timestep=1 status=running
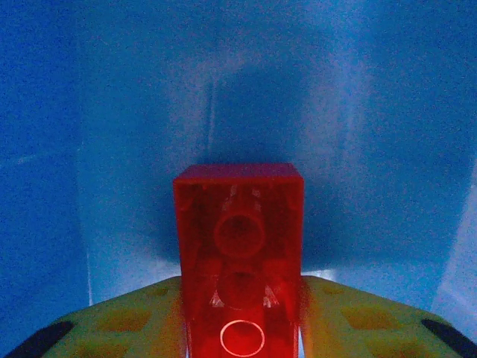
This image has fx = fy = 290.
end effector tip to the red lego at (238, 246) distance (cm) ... 2.1
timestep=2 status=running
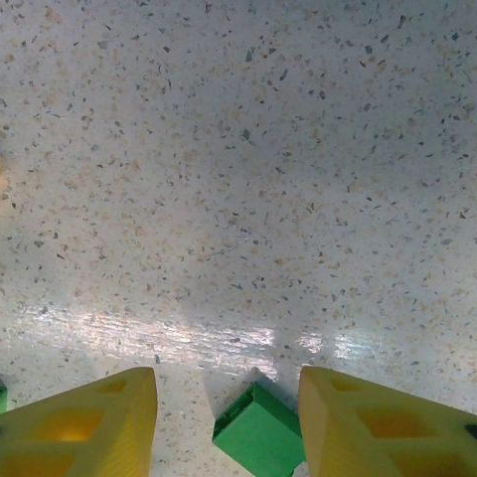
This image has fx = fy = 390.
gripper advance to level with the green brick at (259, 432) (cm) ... 5.4
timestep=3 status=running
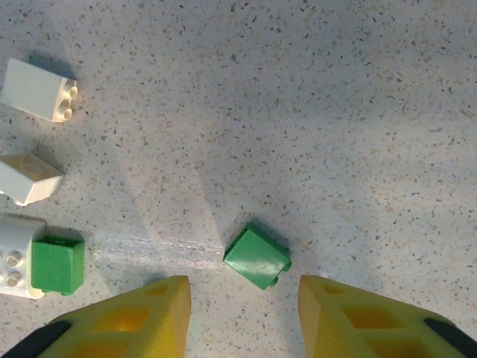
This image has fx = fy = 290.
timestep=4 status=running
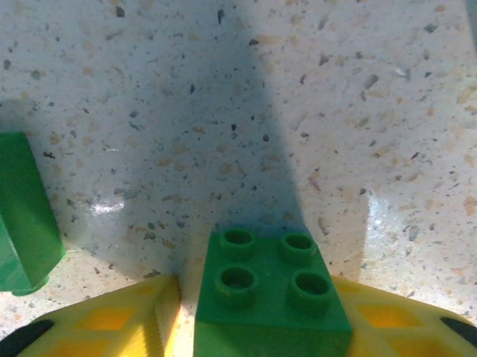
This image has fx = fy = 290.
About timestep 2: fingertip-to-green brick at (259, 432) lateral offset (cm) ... right: 1.6
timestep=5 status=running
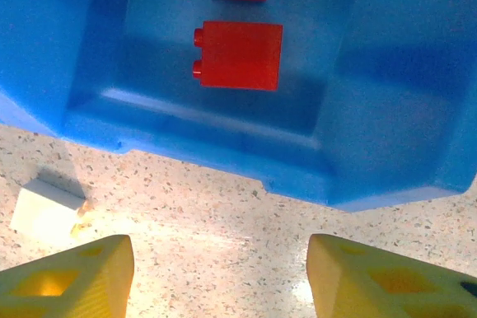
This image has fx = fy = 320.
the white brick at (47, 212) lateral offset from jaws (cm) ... left: 10.9
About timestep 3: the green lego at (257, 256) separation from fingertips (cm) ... 11.7
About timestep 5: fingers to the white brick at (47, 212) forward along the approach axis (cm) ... 9.3
